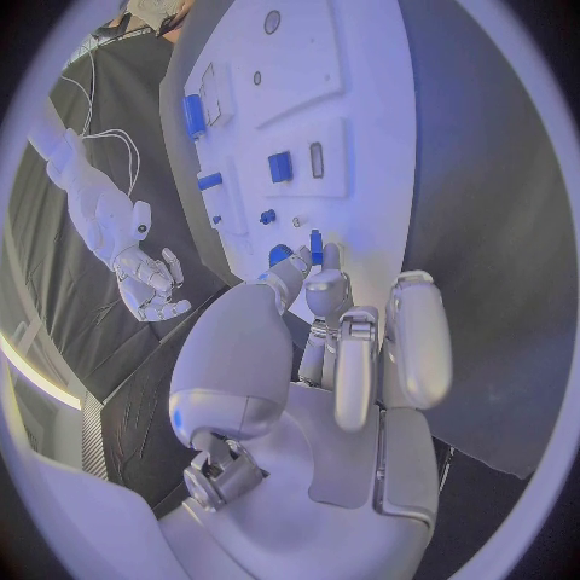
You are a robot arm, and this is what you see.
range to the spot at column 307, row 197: 15.1 centimeters
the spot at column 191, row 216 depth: 49.6 centimeters
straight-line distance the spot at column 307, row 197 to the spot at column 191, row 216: 53.1 centimeters
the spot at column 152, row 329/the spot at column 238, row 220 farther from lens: the spot at column 152, row 329
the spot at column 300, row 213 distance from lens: 16.6 centimeters
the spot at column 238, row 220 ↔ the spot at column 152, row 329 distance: 112.0 centimeters
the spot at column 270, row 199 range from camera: 18.9 centimeters
